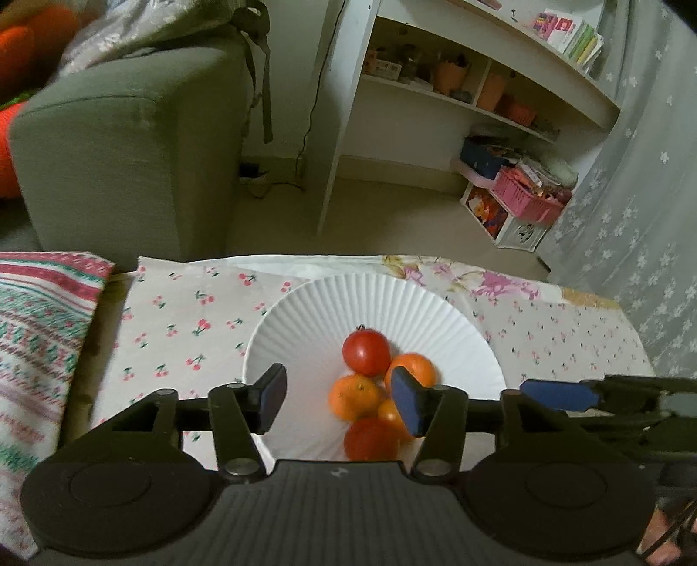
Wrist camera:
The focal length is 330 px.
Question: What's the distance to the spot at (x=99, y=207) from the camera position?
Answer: roughly 23.0 centimeters

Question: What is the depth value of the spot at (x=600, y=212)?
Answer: roughly 79.1 centimeters

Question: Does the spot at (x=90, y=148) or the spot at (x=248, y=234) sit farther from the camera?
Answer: the spot at (x=248, y=234)

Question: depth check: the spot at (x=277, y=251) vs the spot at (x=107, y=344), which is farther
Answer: the spot at (x=277, y=251)

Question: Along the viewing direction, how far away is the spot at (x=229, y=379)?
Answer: roughly 24.7 centimeters

